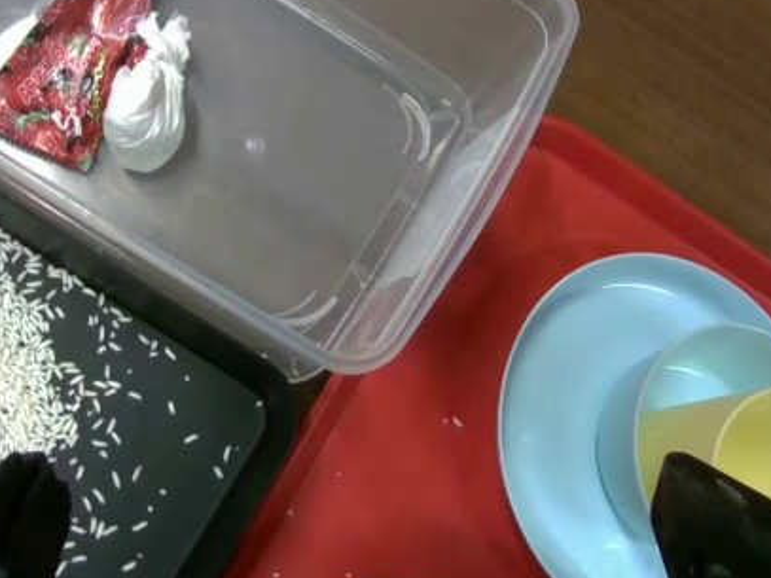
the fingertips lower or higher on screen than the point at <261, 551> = Higher
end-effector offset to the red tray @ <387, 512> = Right: 1 cm, down: 15 cm, forward: 13 cm
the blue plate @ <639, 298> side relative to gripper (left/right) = Right
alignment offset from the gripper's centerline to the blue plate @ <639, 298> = Right: 15 cm, down: 9 cm
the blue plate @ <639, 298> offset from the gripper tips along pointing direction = 22 cm
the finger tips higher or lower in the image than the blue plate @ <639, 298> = Lower
